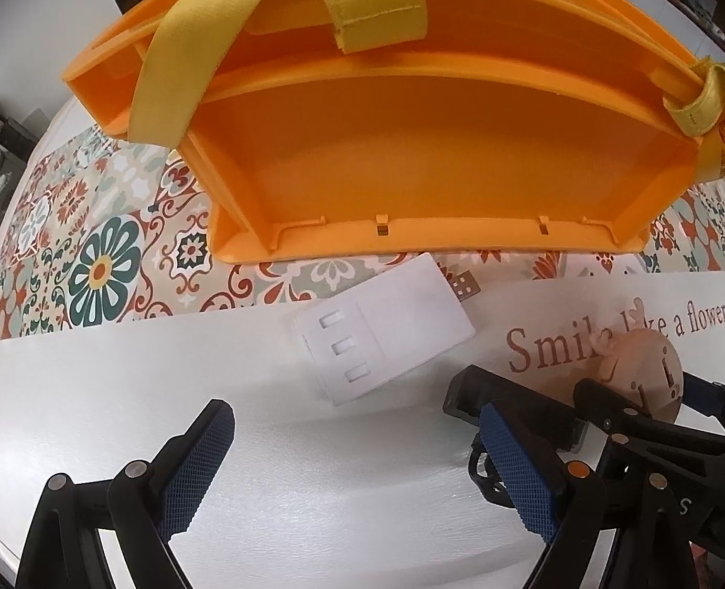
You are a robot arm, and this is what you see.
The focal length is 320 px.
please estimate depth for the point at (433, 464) 5.6 in
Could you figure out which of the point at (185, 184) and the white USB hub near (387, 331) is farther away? the point at (185, 184)
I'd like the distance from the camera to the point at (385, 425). 5.9 in
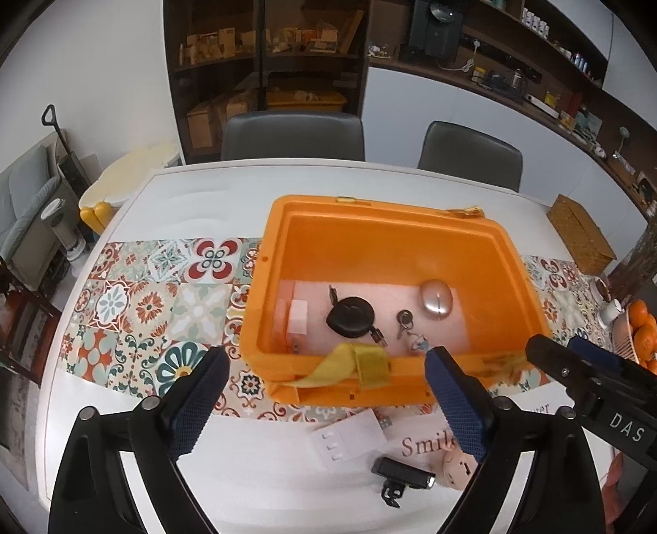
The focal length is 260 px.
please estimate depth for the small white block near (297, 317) 11.8 in
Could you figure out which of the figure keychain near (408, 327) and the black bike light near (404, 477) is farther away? the figure keychain
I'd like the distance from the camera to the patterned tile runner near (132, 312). 12.8 in
